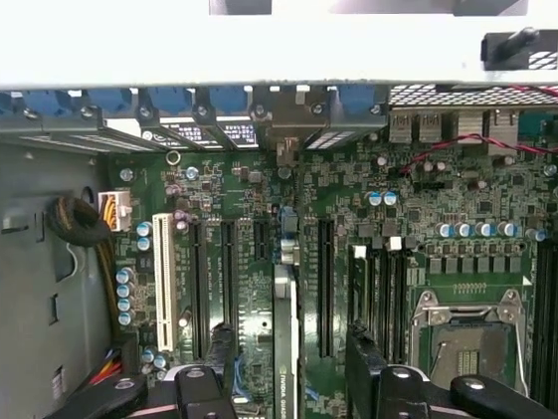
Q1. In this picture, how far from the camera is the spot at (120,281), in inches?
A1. The spot at (120,281) sits about 9.5 in away.

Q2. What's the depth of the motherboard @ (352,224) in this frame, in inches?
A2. I'd say 9.9 in.

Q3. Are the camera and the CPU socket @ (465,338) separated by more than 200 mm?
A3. Yep.

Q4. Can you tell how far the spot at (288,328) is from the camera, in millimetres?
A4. Roughly 184 mm.

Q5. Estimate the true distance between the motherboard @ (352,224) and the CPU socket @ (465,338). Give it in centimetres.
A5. Around 10.8 cm.

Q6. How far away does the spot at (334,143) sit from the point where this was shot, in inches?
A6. The depth is 8.5 in.

